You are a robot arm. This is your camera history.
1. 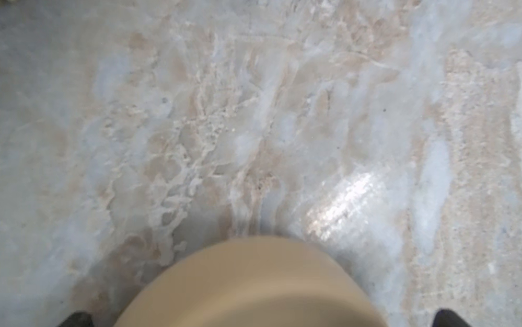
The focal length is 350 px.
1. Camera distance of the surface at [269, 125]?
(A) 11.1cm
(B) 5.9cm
A
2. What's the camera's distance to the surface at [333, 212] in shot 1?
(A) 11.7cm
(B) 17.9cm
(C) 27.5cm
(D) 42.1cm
A
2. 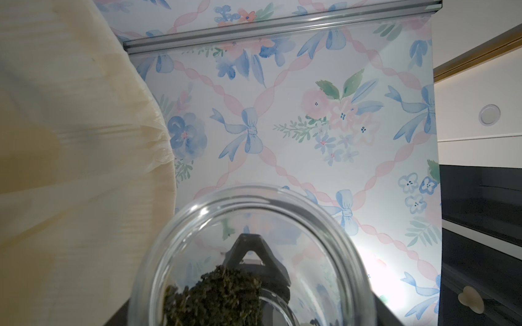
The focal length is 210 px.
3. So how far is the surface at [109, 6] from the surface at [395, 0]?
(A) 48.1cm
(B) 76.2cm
B
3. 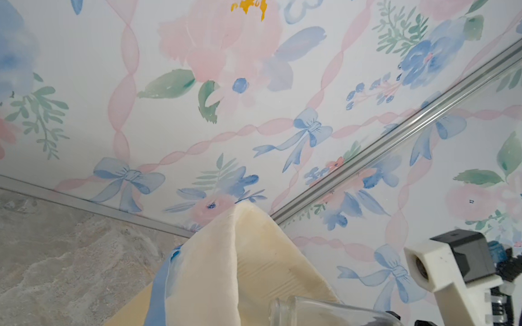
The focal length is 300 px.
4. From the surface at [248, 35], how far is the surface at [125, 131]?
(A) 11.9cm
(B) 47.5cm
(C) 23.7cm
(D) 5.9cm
C
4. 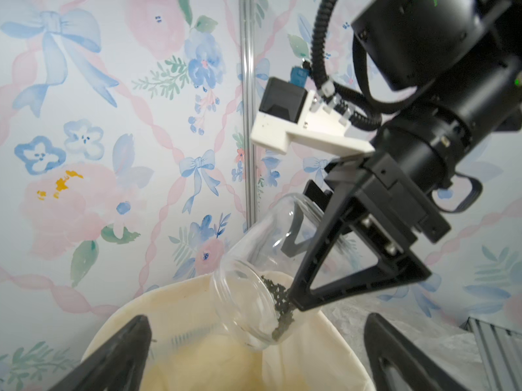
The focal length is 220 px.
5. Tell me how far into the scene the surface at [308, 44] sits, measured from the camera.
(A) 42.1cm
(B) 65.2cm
B
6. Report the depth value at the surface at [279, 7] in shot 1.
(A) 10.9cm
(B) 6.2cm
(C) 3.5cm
A
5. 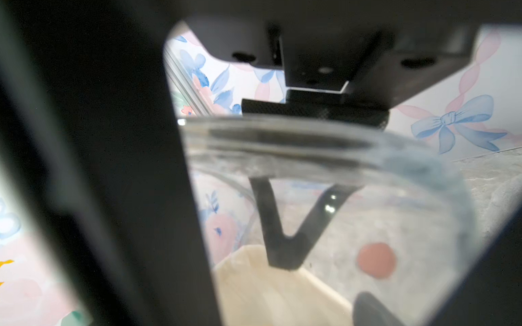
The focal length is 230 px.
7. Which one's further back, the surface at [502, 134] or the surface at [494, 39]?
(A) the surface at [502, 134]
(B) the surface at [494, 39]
A
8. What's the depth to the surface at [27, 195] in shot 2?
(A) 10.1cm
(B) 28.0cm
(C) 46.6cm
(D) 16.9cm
D
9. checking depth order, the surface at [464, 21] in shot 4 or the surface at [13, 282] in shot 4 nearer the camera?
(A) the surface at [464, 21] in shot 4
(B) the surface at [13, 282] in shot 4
A
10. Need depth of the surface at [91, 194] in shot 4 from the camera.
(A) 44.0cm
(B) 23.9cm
A
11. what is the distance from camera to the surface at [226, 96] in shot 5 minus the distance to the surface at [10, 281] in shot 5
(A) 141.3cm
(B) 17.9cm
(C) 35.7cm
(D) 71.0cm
C
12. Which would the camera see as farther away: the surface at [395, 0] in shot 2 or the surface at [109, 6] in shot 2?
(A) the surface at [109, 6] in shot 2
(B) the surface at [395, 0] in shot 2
B
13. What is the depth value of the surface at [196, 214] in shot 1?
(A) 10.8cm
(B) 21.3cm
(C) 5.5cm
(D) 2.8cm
A
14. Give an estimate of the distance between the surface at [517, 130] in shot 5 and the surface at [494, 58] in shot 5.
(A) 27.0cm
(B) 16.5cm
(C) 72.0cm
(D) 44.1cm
B
